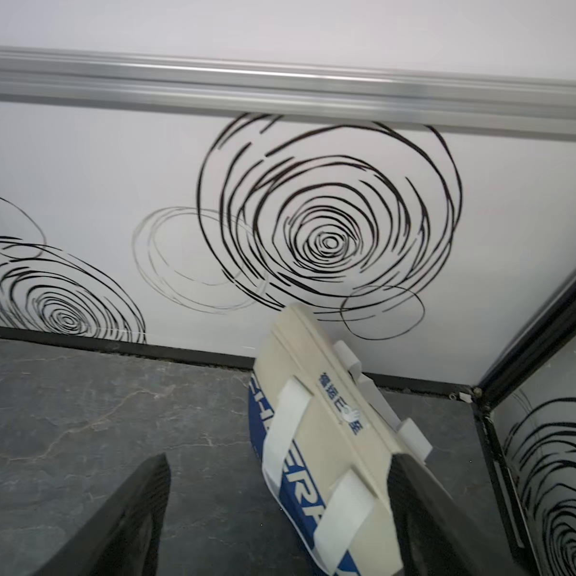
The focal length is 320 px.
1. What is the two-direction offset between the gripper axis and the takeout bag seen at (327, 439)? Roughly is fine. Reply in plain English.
Move the gripper 4 cm to the right and 14 cm down.
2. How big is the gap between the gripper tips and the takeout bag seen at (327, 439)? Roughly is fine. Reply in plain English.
Estimated at 19 cm.
